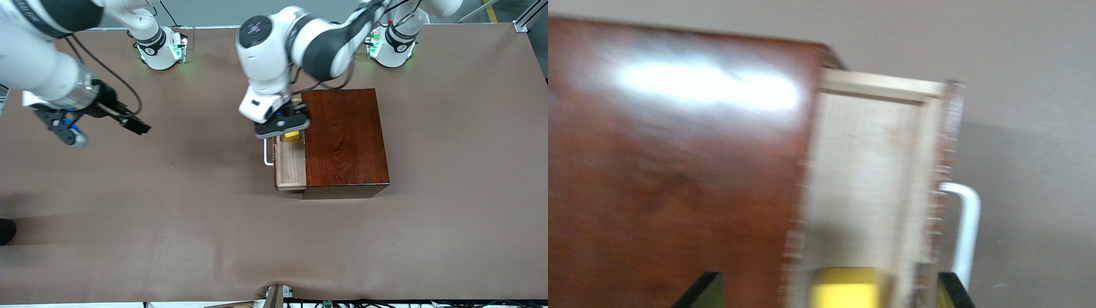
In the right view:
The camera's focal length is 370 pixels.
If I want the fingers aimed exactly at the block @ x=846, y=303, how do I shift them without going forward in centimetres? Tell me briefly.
0.6 cm right and 7.0 cm down, roughly.
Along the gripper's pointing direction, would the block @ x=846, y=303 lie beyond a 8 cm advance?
yep
